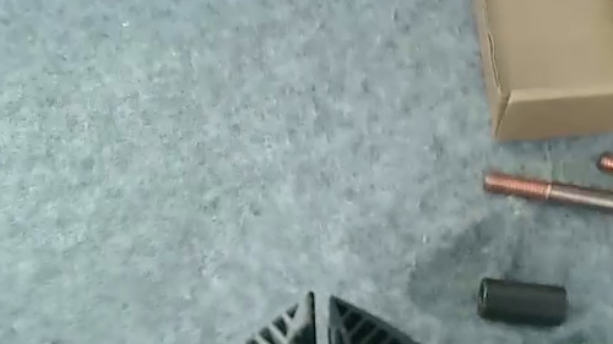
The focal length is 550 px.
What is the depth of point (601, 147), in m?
0.239
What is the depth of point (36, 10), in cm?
27.1
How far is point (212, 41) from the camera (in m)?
0.263
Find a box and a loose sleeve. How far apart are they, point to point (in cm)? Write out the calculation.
Box: pixel (596, 113), depth: about 22.6 cm
Loose sleeve: pixel (522, 302), depth: about 21.5 cm
Offset across the image: about 8.3 cm
Depth offset = 22.6 - 21.5 = 1.1 cm
Straight-line distance = sqrt(offset across the image^2 + depth offset^2) = sqrt(8.3^2 + 1.1^2) = 8.4 cm
